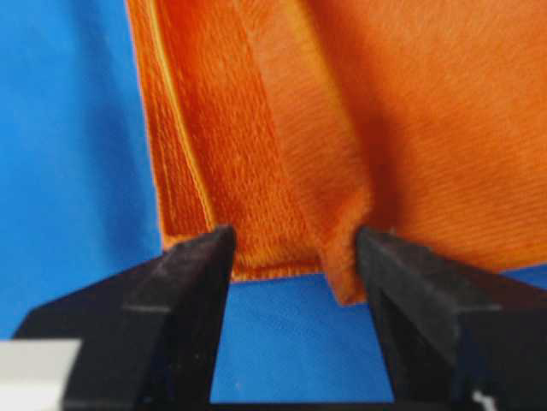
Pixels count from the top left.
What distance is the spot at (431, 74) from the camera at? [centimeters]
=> 18.0
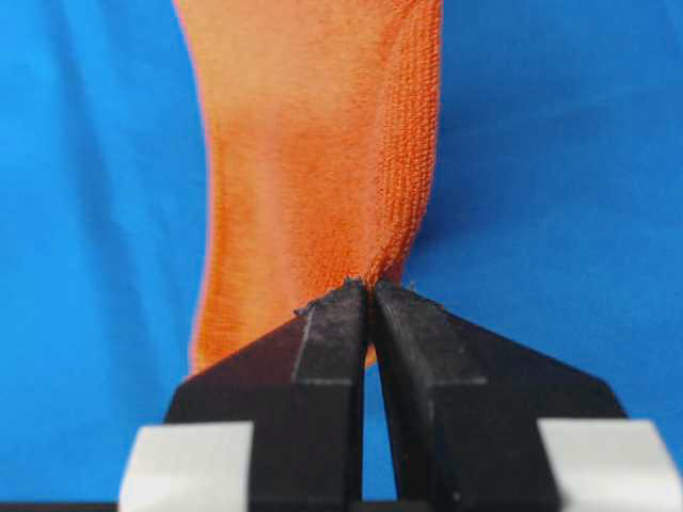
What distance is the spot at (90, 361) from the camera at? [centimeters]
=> 31.2
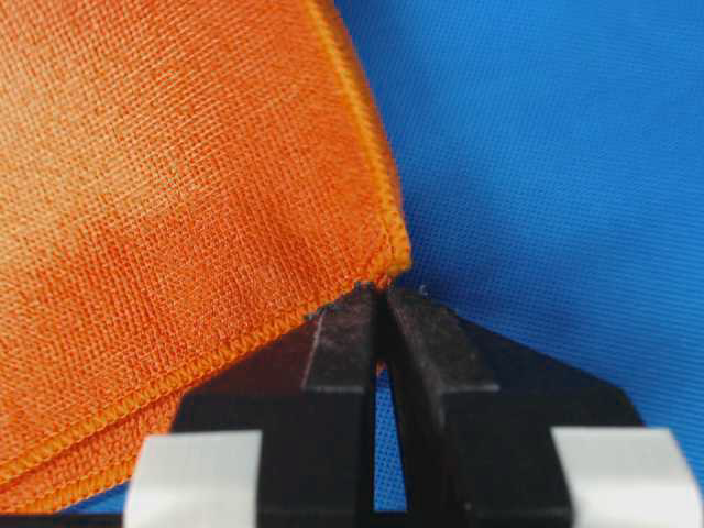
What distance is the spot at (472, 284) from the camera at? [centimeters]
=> 16.0
